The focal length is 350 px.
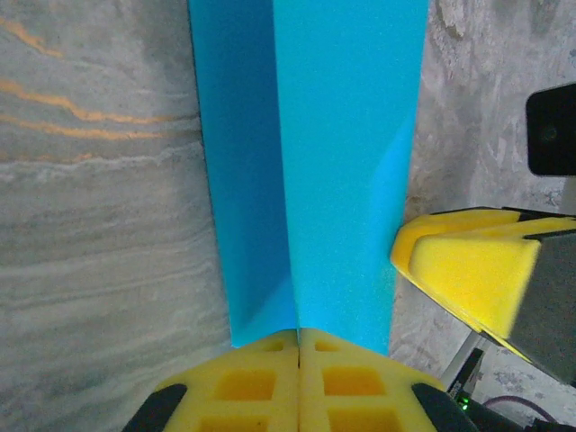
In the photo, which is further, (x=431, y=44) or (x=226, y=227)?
(x=431, y=44)

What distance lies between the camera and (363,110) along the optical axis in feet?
0.353

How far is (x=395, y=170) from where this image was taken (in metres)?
0.135

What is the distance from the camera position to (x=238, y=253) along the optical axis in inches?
3.20

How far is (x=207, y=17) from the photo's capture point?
0.206 feet

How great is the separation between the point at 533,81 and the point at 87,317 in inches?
14.03

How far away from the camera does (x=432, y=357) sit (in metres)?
0.272

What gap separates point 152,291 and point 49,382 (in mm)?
22

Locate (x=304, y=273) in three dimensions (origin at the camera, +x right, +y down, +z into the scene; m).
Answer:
(0.004, 0.016, 0.103)

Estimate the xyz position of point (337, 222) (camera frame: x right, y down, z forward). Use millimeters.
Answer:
(14, 2, 112)

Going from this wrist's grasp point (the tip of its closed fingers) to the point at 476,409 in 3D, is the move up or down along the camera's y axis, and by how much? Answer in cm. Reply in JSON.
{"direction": "down", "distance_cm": 16.0}

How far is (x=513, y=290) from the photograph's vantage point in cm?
11.4

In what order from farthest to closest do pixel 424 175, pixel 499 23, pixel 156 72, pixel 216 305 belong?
pixel 499 23, pixel 424 175, pixel 216 305, pixel 156 72

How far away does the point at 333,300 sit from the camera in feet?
0.399

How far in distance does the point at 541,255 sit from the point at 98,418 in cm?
13.0

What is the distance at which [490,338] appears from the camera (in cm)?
14.1

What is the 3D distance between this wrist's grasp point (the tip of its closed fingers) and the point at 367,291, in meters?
0.058

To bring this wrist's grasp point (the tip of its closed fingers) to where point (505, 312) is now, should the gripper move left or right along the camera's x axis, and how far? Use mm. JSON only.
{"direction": "right", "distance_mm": 69}

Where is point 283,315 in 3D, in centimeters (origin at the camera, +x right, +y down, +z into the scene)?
(-0.2, 2.5, 9.0)

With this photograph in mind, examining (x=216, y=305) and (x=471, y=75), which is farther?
(x=471, y=75)

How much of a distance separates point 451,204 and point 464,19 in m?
0.098

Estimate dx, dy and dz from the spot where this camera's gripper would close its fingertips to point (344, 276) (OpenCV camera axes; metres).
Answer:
(0.017, -0.014, 0.031)

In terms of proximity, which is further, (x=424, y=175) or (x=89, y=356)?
(x=424, y=175)

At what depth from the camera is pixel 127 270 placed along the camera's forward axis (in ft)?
0.216

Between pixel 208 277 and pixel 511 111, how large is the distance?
274mm

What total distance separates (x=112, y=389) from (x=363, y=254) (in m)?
0.089

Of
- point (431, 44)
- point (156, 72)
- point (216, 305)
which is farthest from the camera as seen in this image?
point (431, 44)
